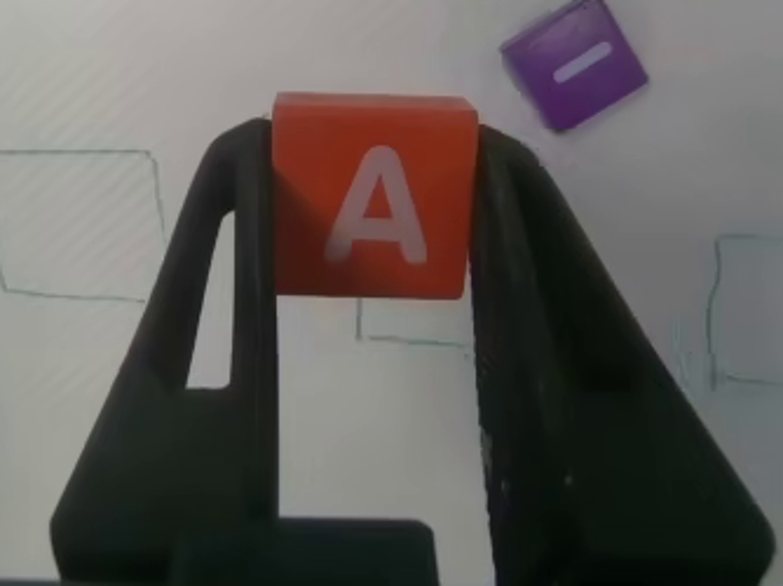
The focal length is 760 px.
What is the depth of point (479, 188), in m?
0.113
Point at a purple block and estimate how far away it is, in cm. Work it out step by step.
Pixel: (573, 59)
Edge pixels: (525, 93), (621, 35)
Apparent span = √((621 − 525)² + (93 − 35)²) = 112 px
True span ≈ 3.0 cm
Distance = focal length × true span ÷ apparent span = 760 × 3.0 ÷ 112 = 20.4 cm
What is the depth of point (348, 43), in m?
0.231
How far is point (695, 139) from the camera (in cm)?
23.0
